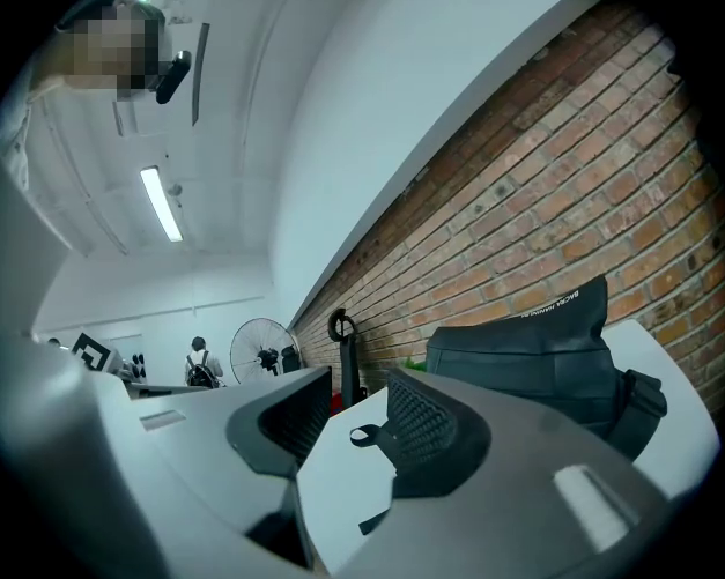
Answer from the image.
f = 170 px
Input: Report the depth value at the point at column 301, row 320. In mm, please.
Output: 2205 mm.
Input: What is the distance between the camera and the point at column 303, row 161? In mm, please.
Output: 1060 mm.
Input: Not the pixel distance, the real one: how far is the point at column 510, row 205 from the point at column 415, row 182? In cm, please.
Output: 34.9 cm.
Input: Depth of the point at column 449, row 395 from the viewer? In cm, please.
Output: 6.9 cm.
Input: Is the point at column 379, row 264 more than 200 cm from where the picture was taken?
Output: No.
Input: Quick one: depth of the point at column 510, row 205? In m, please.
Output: 0.356 m.
